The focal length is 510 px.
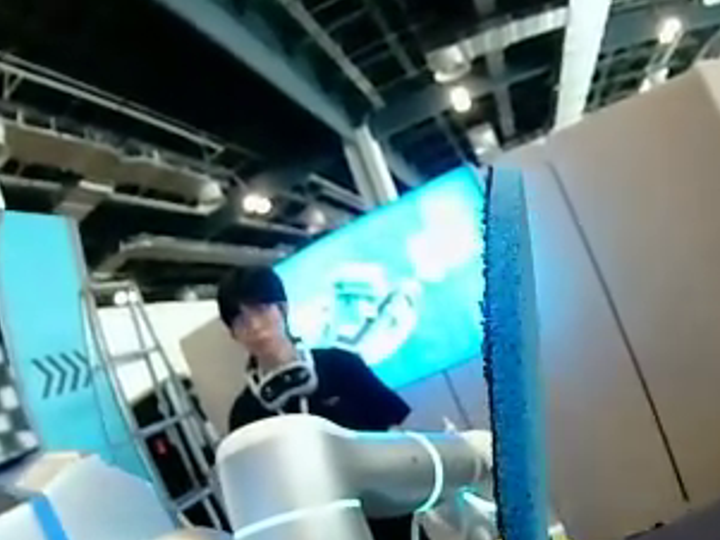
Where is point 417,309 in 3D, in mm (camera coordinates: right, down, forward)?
(209, 143, 1820)

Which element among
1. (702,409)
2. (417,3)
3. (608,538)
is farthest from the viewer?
(417,3)

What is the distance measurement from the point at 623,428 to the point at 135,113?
4.735 m

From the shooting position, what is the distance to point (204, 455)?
2.377 metres

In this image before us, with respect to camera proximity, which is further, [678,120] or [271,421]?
[678,120]

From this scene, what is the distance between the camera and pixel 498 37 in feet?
16.366

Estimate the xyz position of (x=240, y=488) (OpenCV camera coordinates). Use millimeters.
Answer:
(-113, 176, 397)

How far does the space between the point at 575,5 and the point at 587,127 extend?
3.752m

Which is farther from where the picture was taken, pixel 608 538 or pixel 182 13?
pixel 182 13

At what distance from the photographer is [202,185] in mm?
5755

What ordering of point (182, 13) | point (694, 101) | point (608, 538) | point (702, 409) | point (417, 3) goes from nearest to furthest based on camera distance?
point (694, 101)
point (702, 409)
point (608, 538)
point (182, 13)
point (417, 3)

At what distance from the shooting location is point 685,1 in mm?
4630

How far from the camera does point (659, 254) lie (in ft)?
5.360

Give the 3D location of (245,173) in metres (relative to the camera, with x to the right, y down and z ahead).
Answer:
(-1.478, -1.204, 6.129)

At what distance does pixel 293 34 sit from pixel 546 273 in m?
4.208

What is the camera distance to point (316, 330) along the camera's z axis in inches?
78.83

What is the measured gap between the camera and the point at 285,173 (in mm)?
6033

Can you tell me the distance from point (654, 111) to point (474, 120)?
5.515m

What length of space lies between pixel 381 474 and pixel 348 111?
18.991 ft

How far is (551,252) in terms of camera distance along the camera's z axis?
6.286ft

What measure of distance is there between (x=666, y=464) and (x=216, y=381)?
2.230 metres

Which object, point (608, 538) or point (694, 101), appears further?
point (608, 538)

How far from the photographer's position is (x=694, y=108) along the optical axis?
4.756ft
